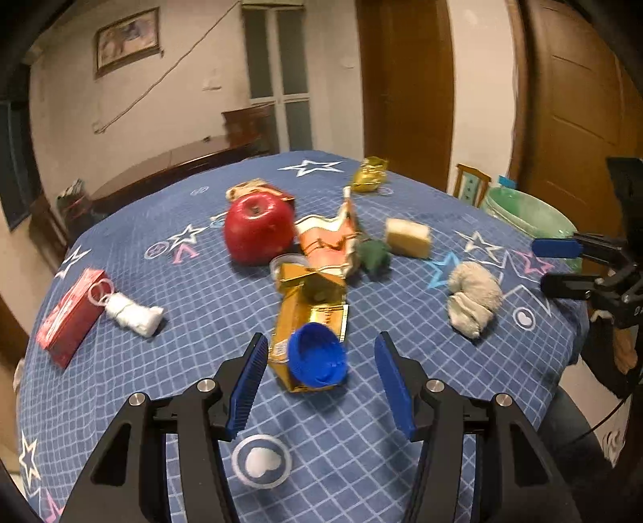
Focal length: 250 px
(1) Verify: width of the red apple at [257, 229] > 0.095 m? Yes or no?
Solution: no
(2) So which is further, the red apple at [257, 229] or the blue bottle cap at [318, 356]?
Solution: red apple
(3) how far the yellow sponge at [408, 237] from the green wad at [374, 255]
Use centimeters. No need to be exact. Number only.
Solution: 4
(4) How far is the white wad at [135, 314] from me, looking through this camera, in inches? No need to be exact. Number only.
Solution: 7
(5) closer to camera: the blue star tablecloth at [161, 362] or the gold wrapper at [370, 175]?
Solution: blue star tablecloth
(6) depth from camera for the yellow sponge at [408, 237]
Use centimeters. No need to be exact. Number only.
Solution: 23
